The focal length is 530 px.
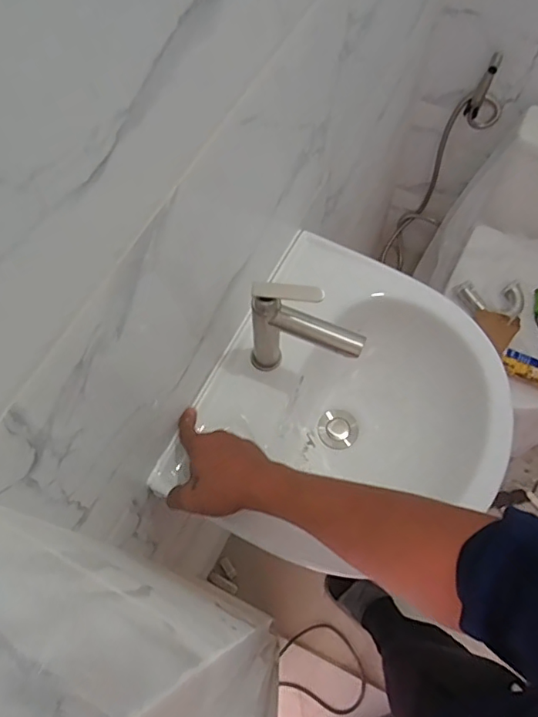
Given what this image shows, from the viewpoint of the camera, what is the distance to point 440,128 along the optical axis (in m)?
1.247

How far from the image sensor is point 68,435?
0.393 m

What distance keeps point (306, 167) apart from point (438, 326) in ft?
0.878

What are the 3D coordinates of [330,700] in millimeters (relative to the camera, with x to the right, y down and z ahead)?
(136, 752, 1188)

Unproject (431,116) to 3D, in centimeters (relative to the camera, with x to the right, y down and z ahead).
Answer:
(38.7, -57.8, 122.5)

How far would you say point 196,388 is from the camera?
652mm

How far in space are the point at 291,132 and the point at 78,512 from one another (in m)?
0.444

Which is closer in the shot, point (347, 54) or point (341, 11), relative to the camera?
point (341, 11)

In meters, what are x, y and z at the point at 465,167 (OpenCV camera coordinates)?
(0.513, -0.499, 1.347)

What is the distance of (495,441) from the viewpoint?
649mm

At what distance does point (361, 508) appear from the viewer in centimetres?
46.4

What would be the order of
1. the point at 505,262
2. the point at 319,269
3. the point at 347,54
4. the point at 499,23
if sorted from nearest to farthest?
the point at 347,54 < the point at 319,269 < the point at 499,23 < the point at 505,262

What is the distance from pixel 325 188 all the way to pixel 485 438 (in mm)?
436

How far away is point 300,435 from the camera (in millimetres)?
755

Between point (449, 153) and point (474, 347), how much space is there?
0.849m

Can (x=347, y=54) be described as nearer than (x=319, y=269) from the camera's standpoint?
Yes

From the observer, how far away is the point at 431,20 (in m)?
1.046

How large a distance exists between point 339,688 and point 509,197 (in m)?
1.156

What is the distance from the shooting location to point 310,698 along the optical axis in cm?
119.2

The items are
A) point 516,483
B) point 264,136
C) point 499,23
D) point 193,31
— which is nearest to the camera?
point 193,31

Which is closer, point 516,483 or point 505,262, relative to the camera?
point 505,262

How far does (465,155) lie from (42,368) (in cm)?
127.5

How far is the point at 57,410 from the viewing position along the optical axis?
36.7 cm
